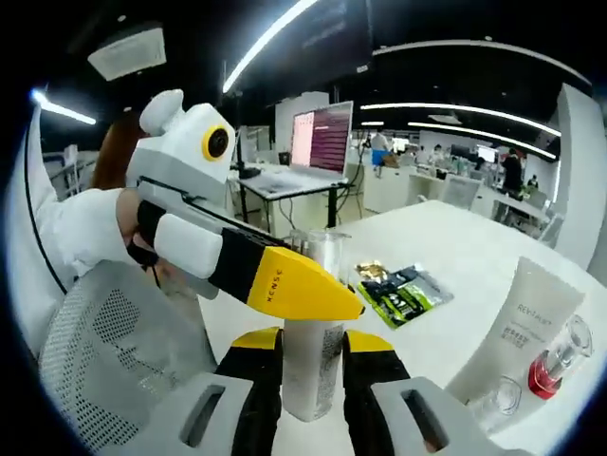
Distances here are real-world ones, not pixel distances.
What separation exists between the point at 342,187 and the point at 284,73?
533 mm

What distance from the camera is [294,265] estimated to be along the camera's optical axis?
0.071 metres

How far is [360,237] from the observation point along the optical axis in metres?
0.537

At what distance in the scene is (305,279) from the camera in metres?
0.072

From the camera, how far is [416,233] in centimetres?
57.1

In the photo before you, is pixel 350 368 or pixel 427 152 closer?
pixel 350 368

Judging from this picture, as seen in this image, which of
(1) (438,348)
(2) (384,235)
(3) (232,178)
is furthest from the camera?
(3) (232,178)

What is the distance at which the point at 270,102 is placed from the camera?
710 mm

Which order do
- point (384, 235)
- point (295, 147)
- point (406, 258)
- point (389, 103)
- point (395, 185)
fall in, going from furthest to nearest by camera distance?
1. point (389, 103)
2. point (395, 185)
3. point (295, 147)
4. point (384, 235)
5. point (406, 258)

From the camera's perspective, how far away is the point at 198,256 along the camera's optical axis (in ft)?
0.210

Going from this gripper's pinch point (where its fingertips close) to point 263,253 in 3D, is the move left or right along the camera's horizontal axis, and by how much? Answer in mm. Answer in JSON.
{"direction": "left", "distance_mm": 30}

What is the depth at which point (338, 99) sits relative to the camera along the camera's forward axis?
1.968 feet

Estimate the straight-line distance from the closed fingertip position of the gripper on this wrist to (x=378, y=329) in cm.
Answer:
17.0

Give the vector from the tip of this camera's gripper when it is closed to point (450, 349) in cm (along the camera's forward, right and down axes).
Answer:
(7.7, 18.0, 10.2)

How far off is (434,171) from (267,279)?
281.7cm

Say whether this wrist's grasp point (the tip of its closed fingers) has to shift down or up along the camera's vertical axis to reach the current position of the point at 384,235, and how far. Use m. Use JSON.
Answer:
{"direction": "up", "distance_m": 0.064}

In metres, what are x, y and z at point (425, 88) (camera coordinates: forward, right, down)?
(2.864, 2.292, -3.125)

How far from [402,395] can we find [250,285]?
2.65 inches

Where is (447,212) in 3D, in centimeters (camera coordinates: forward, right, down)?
(79.9, 62.0, -12.1)

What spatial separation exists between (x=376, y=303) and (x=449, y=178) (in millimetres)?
1572

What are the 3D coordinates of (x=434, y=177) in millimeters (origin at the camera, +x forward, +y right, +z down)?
(2167, 1523, -779)

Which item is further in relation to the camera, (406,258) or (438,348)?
(406,258)

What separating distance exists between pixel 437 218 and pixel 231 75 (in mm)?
3448

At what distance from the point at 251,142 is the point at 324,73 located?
4.498 m

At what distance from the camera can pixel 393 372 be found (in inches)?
2.41

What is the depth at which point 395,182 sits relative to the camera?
2538mm
